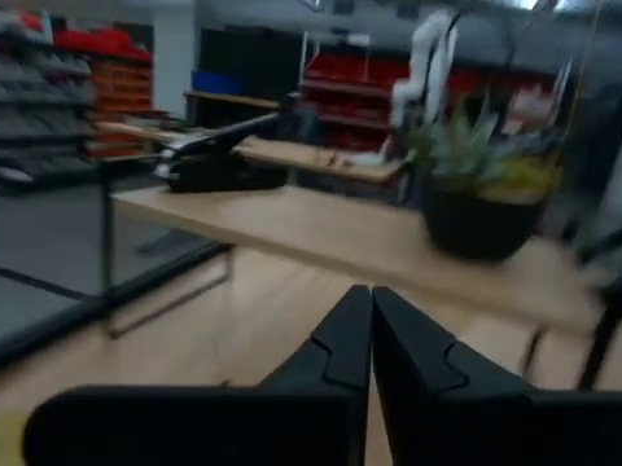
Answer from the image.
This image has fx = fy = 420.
Say the depth of the point at (524, 267). Measure in m. Number only.
0.33
how far past the point at (324, 255) is the point at (71, 218), depth-wise
Measure in m. Number only.
2.94
So is the point at (163, 39) further from the camera than 2 m, would you say? Yes or no?
Yes.
the point at (1, 285) further from lens than the point at (143, 313)
Yes or no?
Yes.
The point at (303, 163) is how far from the camera? Measure in m. Number only.
2.21
